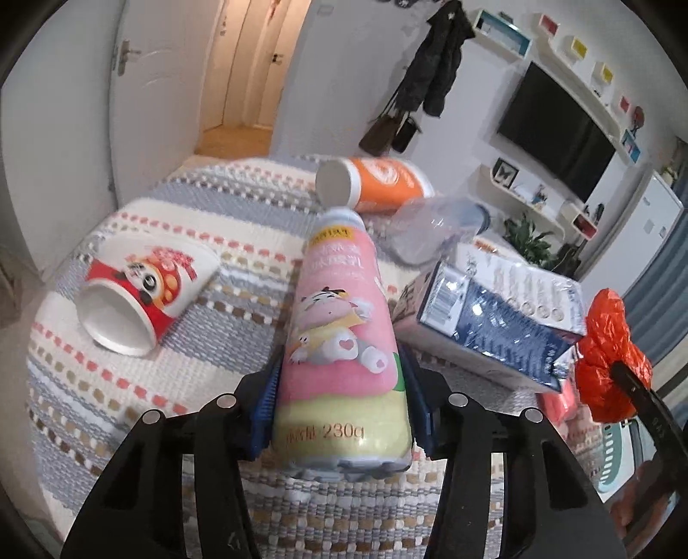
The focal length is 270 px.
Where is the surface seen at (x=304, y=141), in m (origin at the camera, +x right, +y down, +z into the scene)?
(-0.263, -0.941, 1.548)

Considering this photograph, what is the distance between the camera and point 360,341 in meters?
0.097

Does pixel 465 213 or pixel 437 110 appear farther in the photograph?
pixel 437 110

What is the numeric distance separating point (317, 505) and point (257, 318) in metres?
0.113

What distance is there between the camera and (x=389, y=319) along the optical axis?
0.120 meters

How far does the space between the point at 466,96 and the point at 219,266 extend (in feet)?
5.771

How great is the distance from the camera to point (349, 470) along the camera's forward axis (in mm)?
67

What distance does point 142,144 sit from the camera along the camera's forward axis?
1.103 metres

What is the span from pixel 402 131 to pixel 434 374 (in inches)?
55.99

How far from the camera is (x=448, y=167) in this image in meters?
1.559

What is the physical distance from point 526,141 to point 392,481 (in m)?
1.958

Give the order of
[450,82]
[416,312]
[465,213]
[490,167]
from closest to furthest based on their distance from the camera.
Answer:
1. [416,312]
2. [465,213]
3. [450,82]
4. [490,167]

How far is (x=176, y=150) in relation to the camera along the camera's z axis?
60.96 inches

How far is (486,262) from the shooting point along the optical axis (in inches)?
7.41

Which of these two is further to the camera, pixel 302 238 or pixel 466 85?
pixel 466 85

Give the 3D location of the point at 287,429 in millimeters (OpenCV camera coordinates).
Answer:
(-19, 48, 77)

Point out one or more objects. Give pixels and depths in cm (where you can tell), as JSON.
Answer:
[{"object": "pink drink bottle", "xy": [339, 326], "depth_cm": 10.2}, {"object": "red-and-white paper cup", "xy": [137, 293], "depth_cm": 9.4}, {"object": "woven tablecloth", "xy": [128, 387], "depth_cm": 9.8}, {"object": "clear plastic bottle", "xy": [434, 227]}, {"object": "orange bottle", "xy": [379, 184], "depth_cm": 23.3}]

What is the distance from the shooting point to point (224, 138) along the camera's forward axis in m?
2.211
